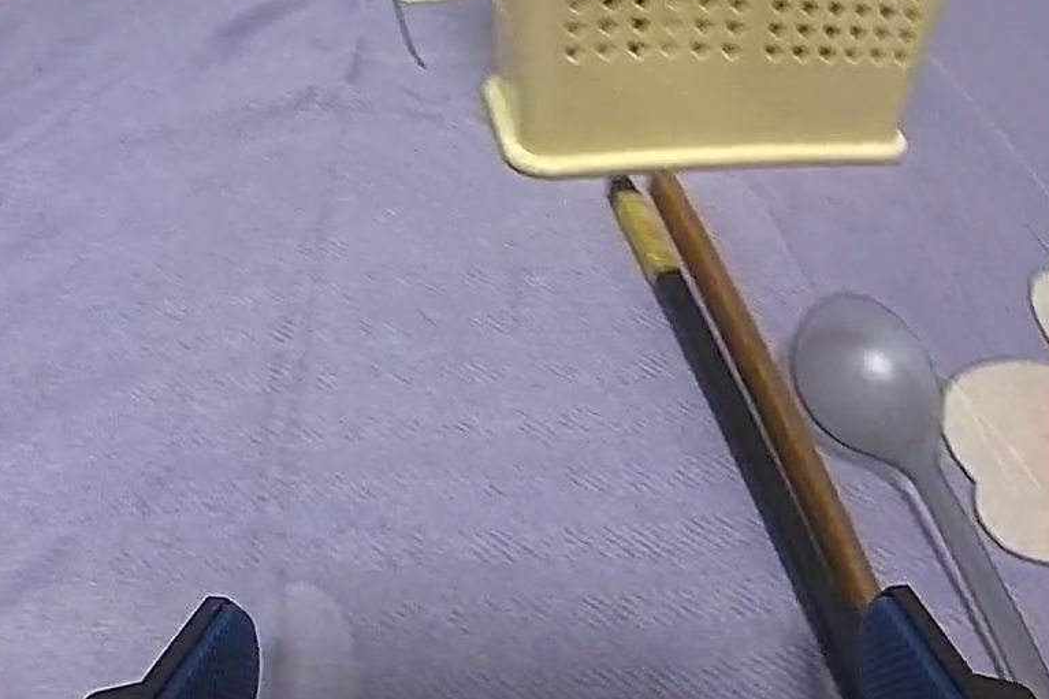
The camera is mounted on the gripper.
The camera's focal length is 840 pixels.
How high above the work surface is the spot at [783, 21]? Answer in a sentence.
It's 4.6 centimetres up.
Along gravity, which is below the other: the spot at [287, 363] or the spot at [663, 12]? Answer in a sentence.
The spot at [287, 363] is lower.
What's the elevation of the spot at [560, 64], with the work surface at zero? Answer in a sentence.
It's 3.3 centimetres up.
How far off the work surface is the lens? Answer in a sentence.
The camera is at 13.2 centimetres.
